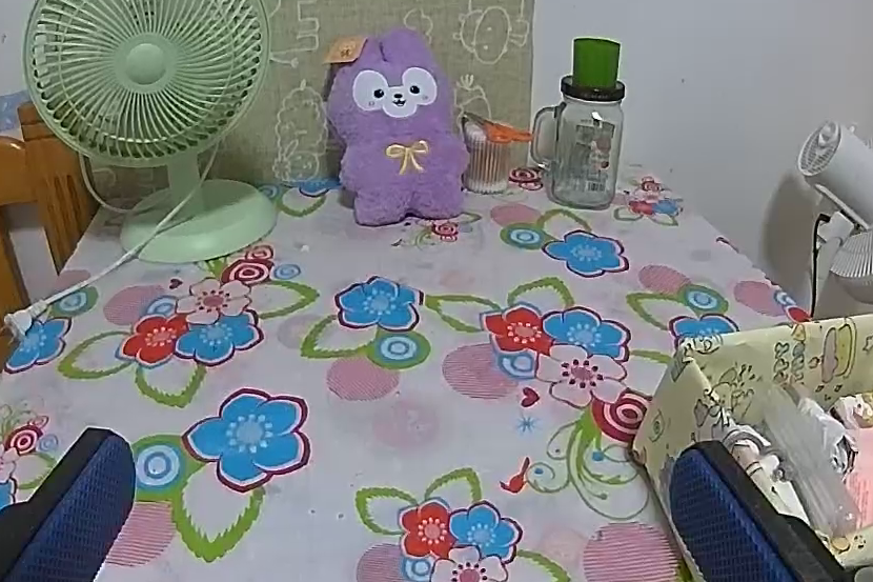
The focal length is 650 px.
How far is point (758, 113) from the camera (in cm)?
86.6
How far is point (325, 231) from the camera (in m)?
0.690
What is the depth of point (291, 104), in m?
0.769
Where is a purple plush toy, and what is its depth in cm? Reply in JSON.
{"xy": [388, 101], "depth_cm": 68.4}
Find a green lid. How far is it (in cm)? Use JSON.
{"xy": [592, 54], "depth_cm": 65.7}
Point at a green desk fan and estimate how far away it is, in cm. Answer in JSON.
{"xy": [148, 29], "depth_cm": 48.7}
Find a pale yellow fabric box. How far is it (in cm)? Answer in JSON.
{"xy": [704, 396], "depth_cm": 30.1}
